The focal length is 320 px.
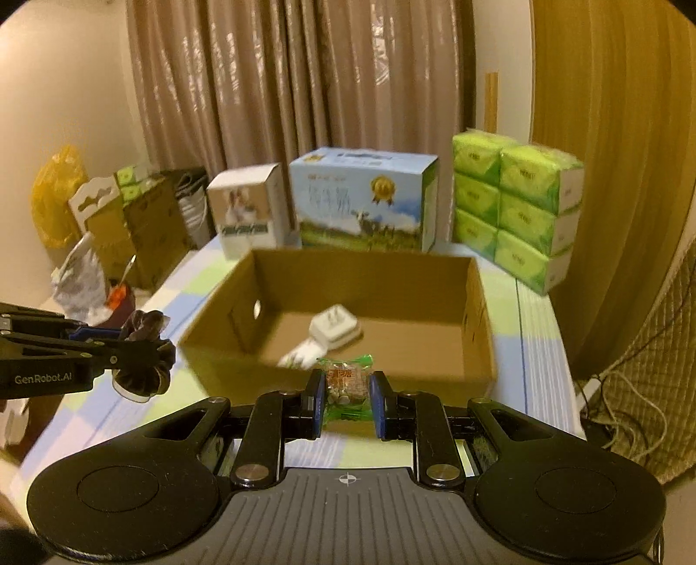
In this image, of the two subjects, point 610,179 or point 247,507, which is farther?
point 610,179

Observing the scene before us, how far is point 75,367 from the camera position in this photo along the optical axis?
0.582 ft

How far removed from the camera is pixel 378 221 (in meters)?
0.599

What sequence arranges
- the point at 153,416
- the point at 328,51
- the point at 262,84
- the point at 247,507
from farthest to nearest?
1. the point at 262,84
2. the point at 328,51
3. the point at 153,416
4. the point at 247,507

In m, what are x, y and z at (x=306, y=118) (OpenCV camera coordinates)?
(-0.183, -0.834, 1.316)

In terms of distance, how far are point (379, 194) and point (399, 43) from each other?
3.340 feet

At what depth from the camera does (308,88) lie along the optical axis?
4.043 feet

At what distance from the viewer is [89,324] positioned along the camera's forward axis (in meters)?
0.914

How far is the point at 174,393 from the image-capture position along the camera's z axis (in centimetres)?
43.1

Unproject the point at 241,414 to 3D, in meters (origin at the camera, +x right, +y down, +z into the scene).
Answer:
(-0.031, 0.033, 0.087)

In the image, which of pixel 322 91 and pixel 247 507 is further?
pixel 322 91

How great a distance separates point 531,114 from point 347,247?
47.7 cm

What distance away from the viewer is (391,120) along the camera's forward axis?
123.9 cm

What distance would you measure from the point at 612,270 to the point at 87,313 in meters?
1.691

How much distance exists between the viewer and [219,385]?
1.165 ft

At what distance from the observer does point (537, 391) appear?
38.6cm

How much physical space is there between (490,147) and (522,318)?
12.16 inches

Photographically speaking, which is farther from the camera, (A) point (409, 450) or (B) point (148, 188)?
(B) point (148, 188)

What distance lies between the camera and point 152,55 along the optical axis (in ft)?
4.034

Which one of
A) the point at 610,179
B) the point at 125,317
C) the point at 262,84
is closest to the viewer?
the point at 610,179

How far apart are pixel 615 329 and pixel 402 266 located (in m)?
0.766

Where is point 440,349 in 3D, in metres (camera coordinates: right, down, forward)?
(0.139, 0.071, 0.468)

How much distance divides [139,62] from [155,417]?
1996mm
